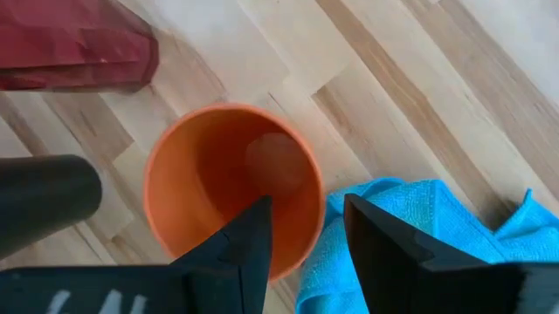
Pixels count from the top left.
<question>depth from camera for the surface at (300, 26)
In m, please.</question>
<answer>Estimated at 0.204 metres.</answer>
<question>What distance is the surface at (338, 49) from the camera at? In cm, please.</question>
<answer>Somewhere near 20.2 centimetres.</answer>
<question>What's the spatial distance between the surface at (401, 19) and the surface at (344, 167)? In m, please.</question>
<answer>About 0.110 metres apart.</answer>
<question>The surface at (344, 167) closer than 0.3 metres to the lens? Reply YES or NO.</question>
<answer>YES.</answer>
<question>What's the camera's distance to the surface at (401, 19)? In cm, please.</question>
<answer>19.4 centimetres.</answer>
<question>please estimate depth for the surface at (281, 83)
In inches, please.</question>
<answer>It's 8.3 inches away.</answer>
